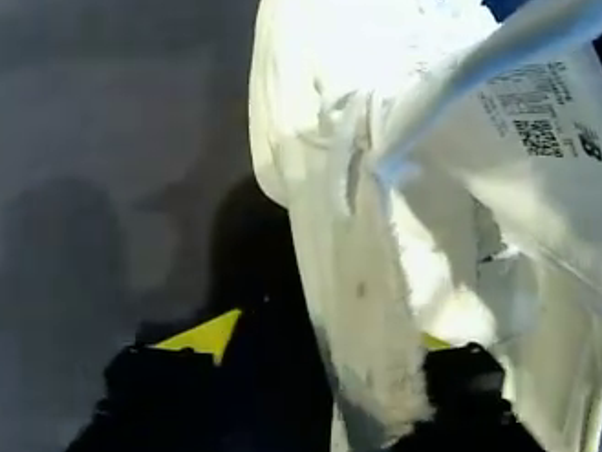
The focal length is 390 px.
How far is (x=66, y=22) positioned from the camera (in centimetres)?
18.8

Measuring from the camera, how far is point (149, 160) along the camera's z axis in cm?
17.8

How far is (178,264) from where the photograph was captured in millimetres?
172

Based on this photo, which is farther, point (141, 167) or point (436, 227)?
point (141, 167)

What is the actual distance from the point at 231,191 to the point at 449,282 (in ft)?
0.34

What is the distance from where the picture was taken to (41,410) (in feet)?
0.52

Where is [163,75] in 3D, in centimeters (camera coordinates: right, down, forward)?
(-7.3, -7.7, 18.4)

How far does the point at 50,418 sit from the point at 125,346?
0.232 ft

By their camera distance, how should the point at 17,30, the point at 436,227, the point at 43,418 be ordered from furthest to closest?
the point at 17,30 > the point at 43,418 > the point at 436,227

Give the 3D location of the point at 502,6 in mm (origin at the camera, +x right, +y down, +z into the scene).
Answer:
(132, -137, 196)

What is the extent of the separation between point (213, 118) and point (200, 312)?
0.305 ft

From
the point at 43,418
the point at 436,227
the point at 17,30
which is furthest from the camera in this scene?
the point at 17,30

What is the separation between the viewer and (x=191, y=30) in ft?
0.62

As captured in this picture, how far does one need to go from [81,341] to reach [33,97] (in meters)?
0.14

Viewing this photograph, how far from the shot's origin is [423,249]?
135 millimetres

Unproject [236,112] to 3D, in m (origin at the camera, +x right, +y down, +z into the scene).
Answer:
(-0.032, -0.055, 0.182)

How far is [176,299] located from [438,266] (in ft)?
0.37

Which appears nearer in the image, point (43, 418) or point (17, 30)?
point (43, 418)

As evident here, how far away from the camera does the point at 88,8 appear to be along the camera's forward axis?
190 mm

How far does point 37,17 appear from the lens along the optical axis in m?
0.19

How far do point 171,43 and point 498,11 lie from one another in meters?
0.20

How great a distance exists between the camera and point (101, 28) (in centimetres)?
18.8

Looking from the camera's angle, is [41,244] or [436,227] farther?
[41,244]
